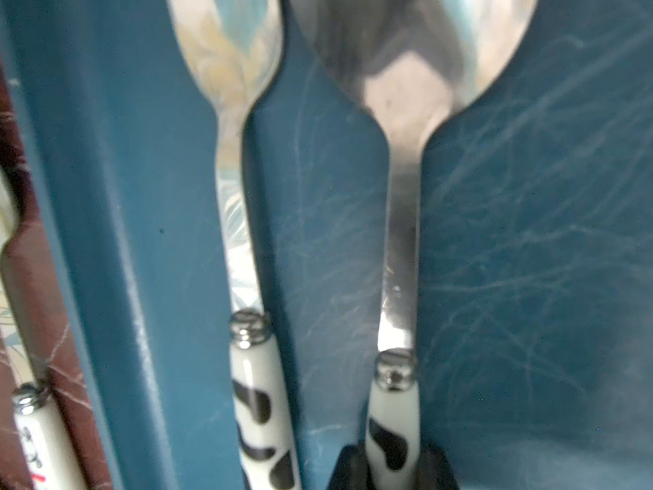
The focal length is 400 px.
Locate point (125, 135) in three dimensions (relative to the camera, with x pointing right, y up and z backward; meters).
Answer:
(-0.043, 0.022, -0.097)

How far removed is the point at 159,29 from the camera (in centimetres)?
8.5

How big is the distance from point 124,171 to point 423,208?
69 mm

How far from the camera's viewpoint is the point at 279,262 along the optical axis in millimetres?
91

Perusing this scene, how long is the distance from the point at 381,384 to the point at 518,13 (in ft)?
0.21

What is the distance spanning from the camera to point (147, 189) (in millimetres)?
100

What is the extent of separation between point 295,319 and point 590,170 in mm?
67

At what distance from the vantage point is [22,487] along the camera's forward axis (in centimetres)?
17.8

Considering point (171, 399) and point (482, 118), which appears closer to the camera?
point (482, 118)

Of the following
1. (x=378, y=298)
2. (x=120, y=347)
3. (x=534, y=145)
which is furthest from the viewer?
(x=120, y=347)

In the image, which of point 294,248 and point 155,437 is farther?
point 155,437

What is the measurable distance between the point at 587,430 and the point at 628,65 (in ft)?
0.22

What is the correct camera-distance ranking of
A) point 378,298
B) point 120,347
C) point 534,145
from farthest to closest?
point 120,347 > point 378,298 > point 534,145

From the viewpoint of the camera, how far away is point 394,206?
73mm

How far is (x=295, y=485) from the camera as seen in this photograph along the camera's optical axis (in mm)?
105

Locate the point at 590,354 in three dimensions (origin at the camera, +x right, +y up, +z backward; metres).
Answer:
(0.051, -0.020, -0.070)

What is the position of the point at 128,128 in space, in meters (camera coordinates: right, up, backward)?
(-0.042, 0.024, -0.096)

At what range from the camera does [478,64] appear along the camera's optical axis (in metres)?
0.06

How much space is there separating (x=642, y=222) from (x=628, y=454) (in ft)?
0.15

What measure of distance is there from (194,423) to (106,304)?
0.04 metres

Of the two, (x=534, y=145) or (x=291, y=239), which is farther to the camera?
(x=291, y=239)

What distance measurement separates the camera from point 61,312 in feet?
0.44

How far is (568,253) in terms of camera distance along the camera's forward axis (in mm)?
66
